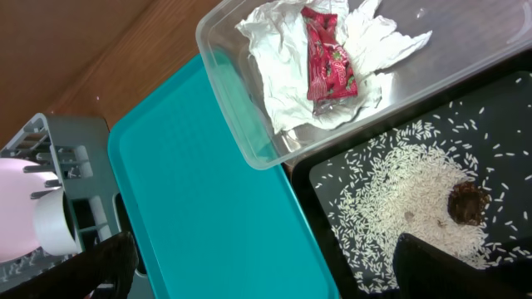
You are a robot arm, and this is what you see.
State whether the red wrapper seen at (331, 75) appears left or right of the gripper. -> right
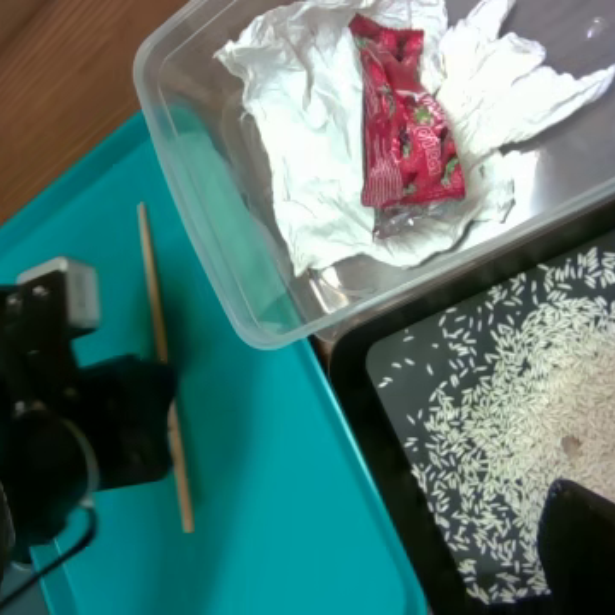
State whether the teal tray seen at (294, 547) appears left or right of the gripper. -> right
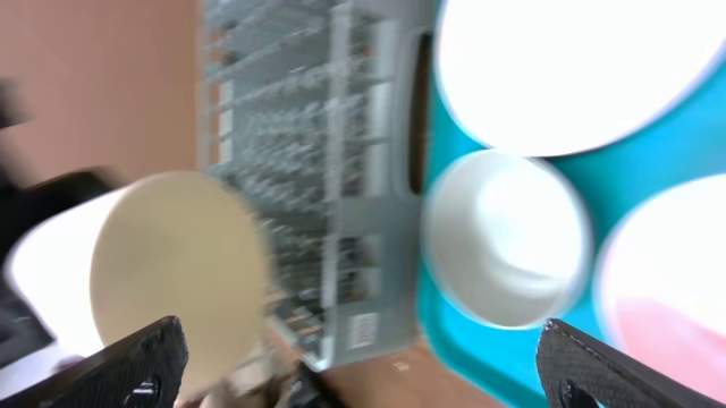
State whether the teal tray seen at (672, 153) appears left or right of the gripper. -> right
